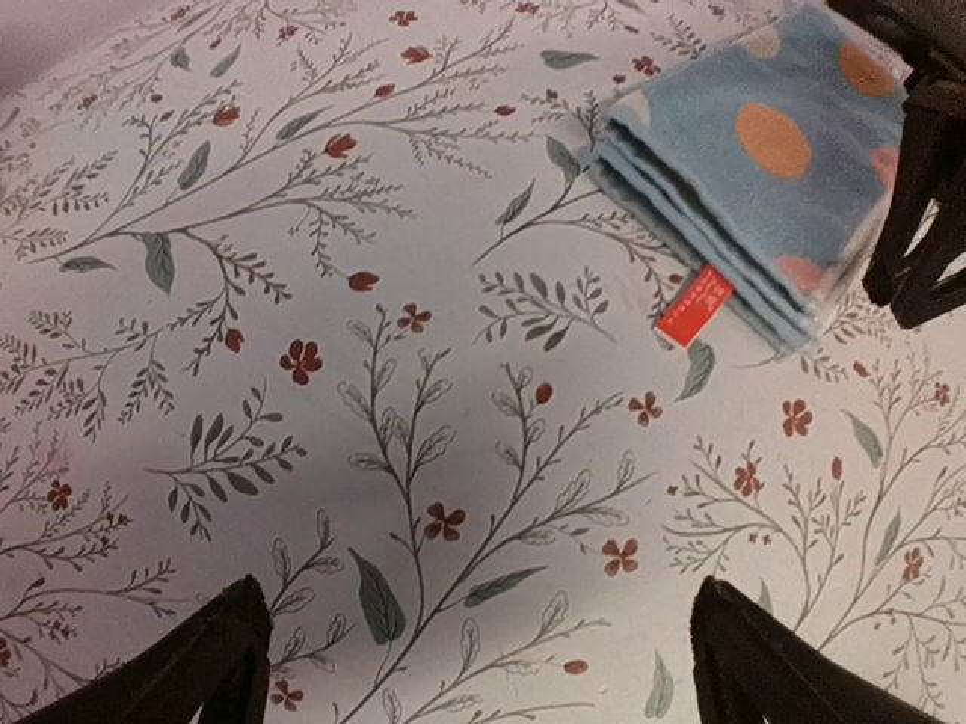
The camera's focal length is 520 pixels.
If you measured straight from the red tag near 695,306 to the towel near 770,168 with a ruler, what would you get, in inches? 3.4 in
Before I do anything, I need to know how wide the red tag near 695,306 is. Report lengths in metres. 0.016 m
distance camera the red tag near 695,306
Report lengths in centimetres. 19.2 cm
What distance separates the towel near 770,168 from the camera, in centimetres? 20.5 cm
